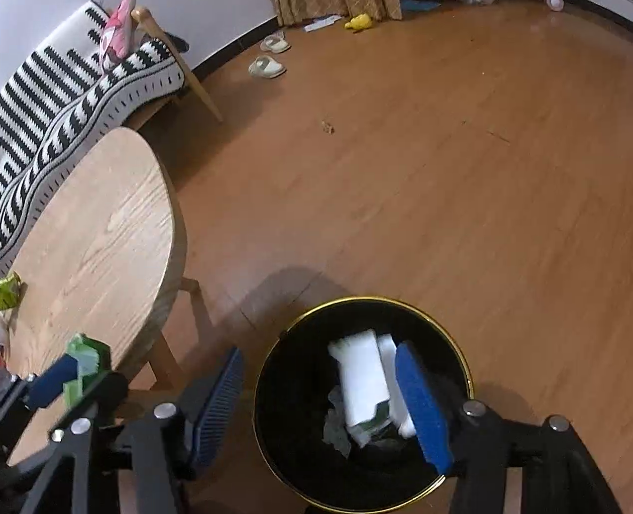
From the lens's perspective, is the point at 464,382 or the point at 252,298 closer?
the point at 464,382

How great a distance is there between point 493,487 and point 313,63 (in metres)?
1.49

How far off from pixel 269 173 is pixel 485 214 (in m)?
0.61

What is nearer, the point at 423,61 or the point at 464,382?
the point at 464,382

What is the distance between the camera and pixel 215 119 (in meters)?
1.21

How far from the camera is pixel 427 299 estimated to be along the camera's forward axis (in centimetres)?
56.9

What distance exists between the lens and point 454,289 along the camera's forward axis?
559 millimetres

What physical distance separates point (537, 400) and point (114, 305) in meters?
0.64

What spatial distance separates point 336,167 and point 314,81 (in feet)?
1.81

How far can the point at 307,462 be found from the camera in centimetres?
33.7

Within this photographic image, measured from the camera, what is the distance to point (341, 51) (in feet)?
3.91

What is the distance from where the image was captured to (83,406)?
0.09 m

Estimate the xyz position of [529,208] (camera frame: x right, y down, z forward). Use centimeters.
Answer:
(49.2, -12.1, 57.6)

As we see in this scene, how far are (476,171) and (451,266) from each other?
278 mm

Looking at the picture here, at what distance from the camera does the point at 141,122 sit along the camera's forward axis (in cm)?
88.2

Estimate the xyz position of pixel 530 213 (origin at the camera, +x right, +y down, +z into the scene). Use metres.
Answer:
(0.490, -0.108, 0.570)

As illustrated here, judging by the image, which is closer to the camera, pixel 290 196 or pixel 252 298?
pixel 252 298

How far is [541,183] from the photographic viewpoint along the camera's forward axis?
592mm

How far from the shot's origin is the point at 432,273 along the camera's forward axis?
0.59 metres

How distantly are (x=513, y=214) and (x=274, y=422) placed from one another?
635 millimetres

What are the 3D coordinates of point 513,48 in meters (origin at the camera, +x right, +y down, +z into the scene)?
(0.858, -0.943, 0.891)

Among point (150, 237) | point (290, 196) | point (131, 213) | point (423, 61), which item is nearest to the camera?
point (150, 237)

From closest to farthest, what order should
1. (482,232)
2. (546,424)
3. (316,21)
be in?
1. (546,424)
2. (482,232)
3. (316,21)
